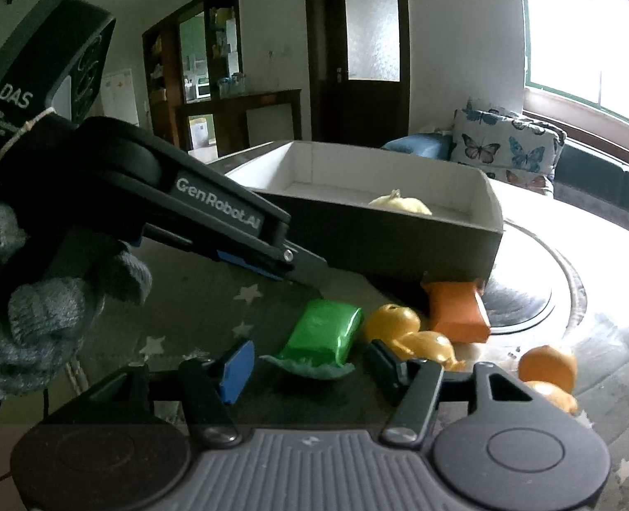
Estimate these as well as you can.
Judging by eye, the spot at pixel column 288, row 123 is two hundred fifty-eight centimetres from the camera.
In this image, the depth of the spot at pixel column 147, row 52 is roughly three hundred thirty-six centimetres.
The spot at pixel column 487, row 263 lies at a distance from the spot at pixel column 288, row 123 of about two hundred sixty-seven centimetres.
